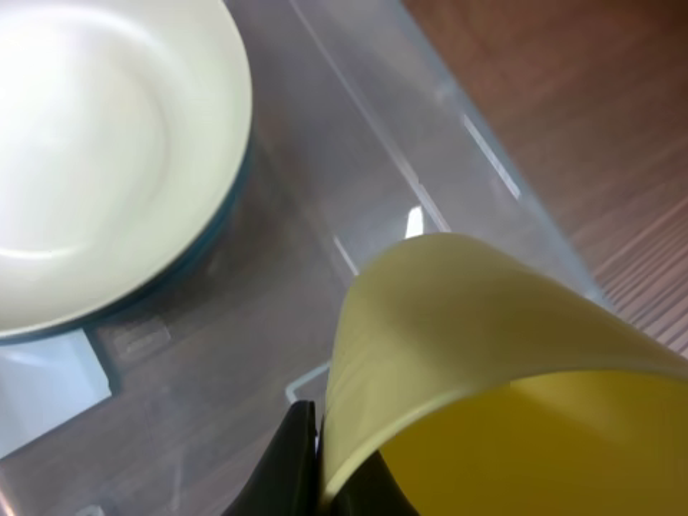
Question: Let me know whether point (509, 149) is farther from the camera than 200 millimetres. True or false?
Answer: True

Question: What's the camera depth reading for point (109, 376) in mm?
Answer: 226 millimetres

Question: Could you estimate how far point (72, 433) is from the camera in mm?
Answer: 216 millimetres

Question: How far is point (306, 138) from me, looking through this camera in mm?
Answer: 289 millimetres

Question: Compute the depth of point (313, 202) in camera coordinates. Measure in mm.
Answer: 277 millimetres

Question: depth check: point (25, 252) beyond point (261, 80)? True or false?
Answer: False

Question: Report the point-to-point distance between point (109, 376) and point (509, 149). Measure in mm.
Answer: 279 millimetres

